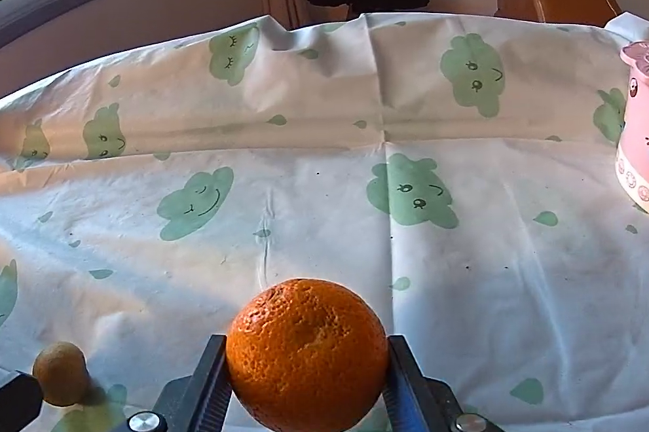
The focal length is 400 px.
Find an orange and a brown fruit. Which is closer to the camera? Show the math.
Orange: pixel (304, 346), depth ≈ 9.6 cm
Brown fruit: pixel (61, 370), depth ≈ 13.3 cm
Depths: 9.6 < 13.3
Closer: orange
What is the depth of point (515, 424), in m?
0.112
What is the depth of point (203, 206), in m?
0.227
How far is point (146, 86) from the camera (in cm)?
28.5
